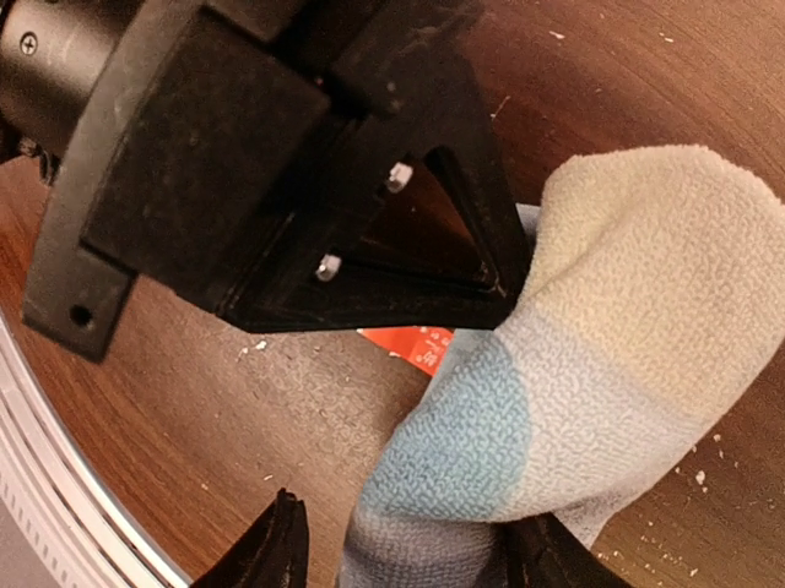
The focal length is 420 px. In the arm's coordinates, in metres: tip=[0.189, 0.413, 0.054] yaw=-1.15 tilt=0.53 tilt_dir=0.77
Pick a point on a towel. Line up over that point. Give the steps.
Towel: pixel (647, 321)
Going straight down, the gripper lands at: (405, 514)
Gap right in the picture ~ 0.054 m
Gap up in the picture ~ 0.046 m
Picture right, in the arm's axes = (cos(yaw), sin(yaw)) = (cos(-1.15), sin(-1.15)) = (0.408, -0.913)
Picture up, in the arm's axes = (-sin(yaw), cos(yaw)) = (0.913, 0.408)
Move = gap right * picture right + gap up * picture up = 0.054 * (0.408, -0.913) + 0.046 * (0.913, 0.408) = (0.064, -0.031) m
New position = tip + move = (0.189, 0.413) + (0.064, -0.031) = (0.253, 0.382) m
Distance to move = sqrt(0.064**2 + (-0.031)**2) = 0.071 m
Lined up already (within 0.02 m)? 0.071 >= 0.02, so no
